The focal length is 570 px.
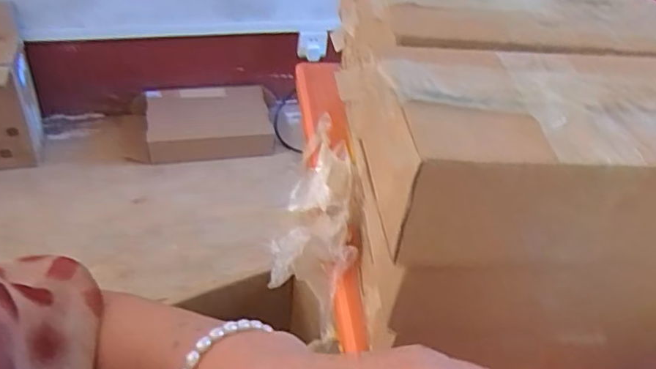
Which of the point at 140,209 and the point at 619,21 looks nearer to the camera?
the point at 619,21

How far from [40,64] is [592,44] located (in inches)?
58.17

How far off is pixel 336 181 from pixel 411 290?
0.594 ft

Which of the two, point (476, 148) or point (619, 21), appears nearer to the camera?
point (476, 148)

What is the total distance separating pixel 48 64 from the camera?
150.5 centimetres

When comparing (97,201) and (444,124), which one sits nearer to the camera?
(444,124)

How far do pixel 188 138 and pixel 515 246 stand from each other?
1.44m

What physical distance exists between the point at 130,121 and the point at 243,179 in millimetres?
414

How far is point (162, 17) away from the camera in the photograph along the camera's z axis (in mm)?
1564

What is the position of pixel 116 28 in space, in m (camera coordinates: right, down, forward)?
(-0.575, -0.424, 1.557)

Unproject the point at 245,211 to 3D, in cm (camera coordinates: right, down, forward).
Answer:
(-21.3, 7.1, 148.7)

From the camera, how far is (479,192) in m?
0.27

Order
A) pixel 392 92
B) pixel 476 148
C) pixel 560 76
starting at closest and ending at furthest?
pixel 476 148 < pixel 392 92 < pixel 560 76

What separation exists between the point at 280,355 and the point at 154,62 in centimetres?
150.7

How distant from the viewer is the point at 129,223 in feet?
4.75

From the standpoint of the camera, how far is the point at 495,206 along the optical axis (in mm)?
275

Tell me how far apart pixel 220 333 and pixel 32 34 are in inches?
61.91

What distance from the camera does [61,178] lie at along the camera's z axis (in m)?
1.54

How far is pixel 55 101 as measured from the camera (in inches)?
62.35

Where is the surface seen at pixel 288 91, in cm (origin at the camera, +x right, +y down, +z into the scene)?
(-12.7, -29.6, 183.6)

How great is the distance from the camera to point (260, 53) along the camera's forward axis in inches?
65.13

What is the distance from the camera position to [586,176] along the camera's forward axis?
26.5 cm

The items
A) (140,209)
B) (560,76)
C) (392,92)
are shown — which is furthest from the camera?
(140,209)
